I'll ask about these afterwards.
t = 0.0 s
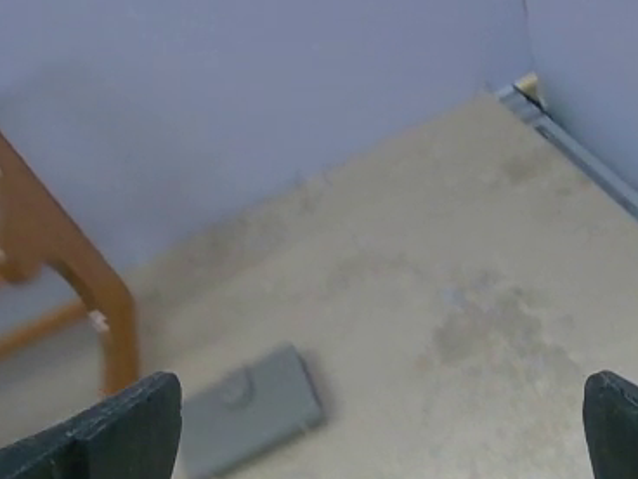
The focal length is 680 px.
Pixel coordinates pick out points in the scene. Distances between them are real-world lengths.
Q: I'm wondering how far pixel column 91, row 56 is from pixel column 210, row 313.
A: 24.3 cm
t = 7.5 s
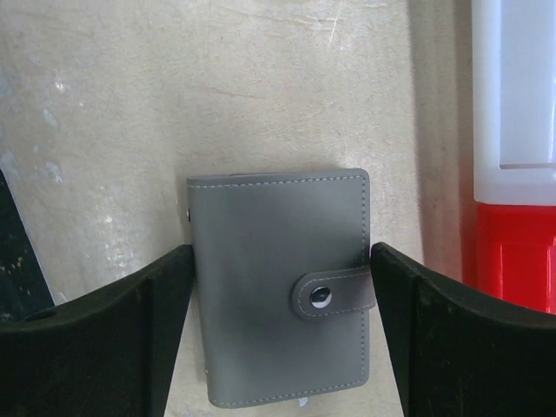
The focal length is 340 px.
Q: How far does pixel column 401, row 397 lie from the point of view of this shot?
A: 11.1 cm
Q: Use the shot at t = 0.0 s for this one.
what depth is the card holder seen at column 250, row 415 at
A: 48.9 cm
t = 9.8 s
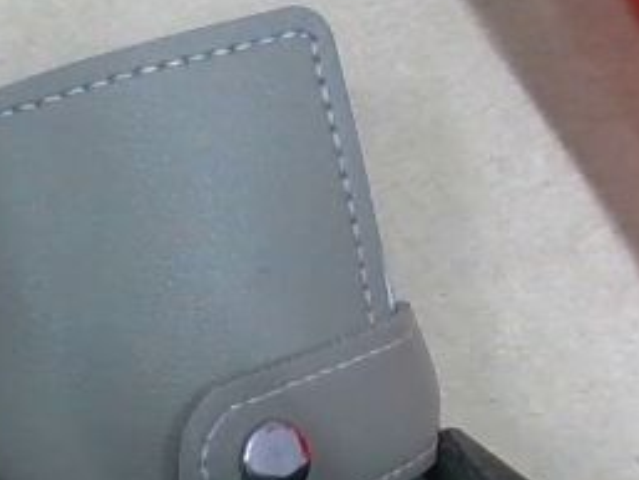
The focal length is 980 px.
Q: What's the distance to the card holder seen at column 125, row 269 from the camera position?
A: 11.5 cm
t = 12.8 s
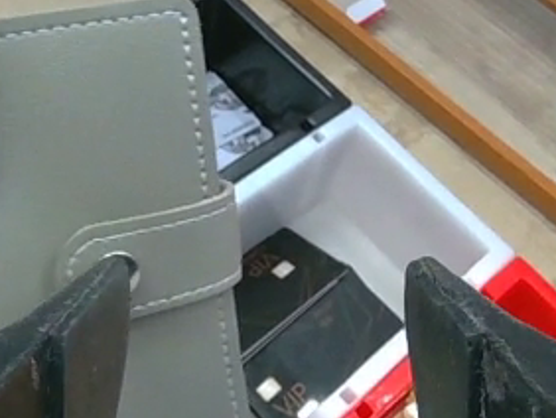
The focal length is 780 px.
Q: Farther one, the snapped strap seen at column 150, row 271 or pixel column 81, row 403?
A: the snapped strap seen at column 150, row 271
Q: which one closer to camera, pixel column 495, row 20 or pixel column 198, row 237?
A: pixel column 198, row 237
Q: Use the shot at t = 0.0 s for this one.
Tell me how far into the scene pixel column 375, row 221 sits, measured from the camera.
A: 63.4 cm
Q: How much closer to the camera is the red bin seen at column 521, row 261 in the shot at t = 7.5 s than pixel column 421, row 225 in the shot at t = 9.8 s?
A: 3.4 cm
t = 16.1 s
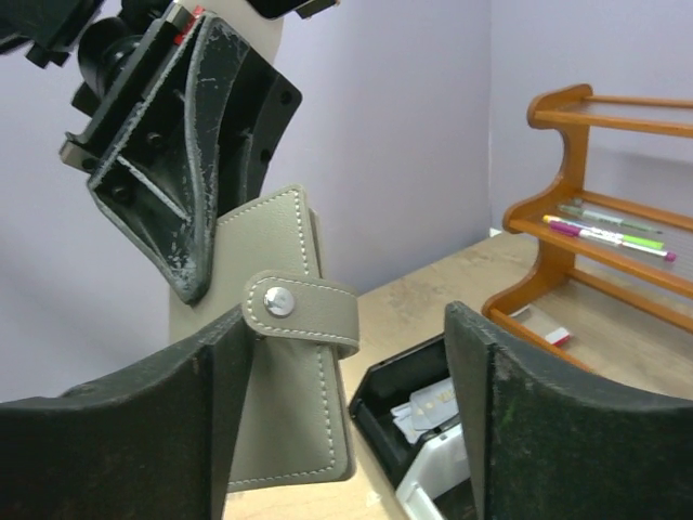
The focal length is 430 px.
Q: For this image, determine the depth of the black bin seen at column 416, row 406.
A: 50.8 cm
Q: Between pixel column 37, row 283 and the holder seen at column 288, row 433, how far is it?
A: 58.6 cm
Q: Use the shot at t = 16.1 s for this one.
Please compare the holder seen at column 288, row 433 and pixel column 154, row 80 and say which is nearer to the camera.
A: the holder seen at column 288, row 433
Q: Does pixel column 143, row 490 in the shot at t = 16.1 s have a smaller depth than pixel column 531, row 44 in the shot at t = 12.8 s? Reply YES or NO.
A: YES
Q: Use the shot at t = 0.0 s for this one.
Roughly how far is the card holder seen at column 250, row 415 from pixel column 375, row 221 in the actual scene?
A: 22.8 cm
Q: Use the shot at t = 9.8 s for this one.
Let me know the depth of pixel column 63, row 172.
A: 11.5 cm
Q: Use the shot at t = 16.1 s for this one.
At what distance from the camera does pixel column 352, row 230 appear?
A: 76.2 cm
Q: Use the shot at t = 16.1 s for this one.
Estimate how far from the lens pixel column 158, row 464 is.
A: 7.7 cm
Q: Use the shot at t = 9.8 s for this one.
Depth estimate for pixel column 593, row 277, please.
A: 17.8 cm
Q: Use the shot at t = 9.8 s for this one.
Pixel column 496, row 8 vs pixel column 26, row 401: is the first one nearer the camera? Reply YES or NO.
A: NO
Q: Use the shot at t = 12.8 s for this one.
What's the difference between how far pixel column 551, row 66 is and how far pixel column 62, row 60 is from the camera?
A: 45.1 cm
